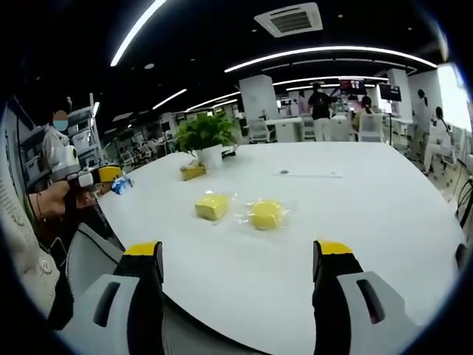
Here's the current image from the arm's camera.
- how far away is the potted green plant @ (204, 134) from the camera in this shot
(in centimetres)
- About 77 centimetres.
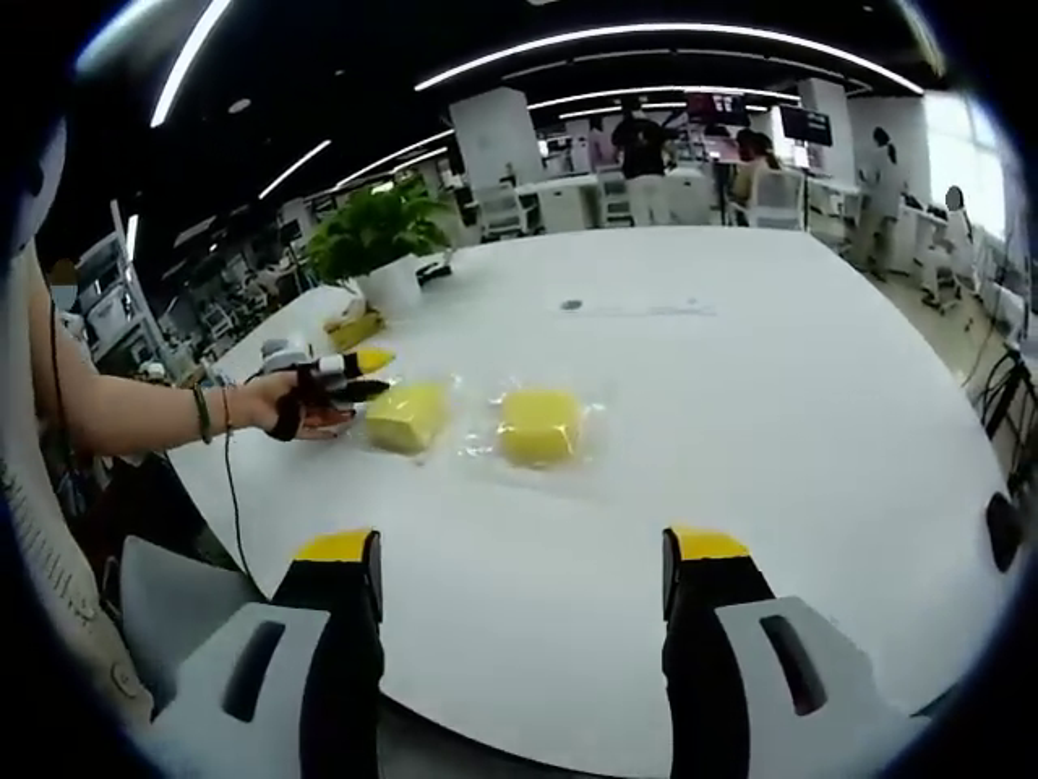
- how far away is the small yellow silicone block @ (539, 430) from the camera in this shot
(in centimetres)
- About 31 centimetres.
